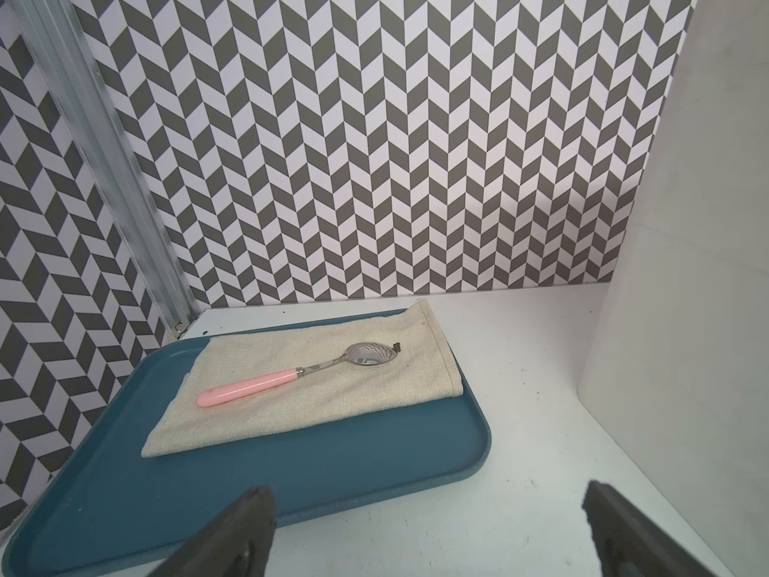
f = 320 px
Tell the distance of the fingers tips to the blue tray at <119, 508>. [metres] About 0.258 metres.
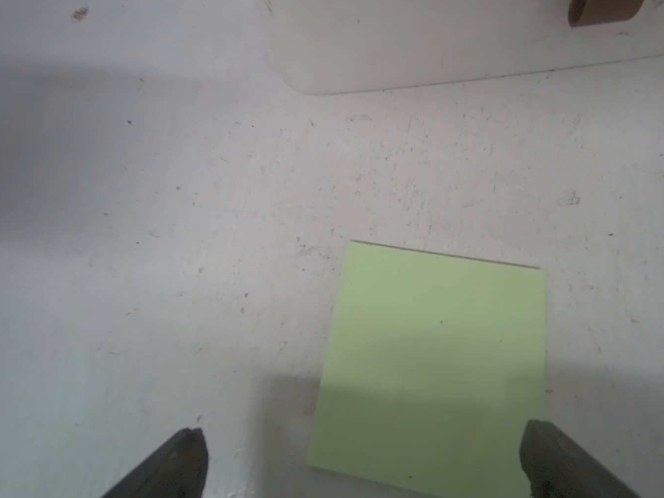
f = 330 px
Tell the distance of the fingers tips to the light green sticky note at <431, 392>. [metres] About 0.041 metres.
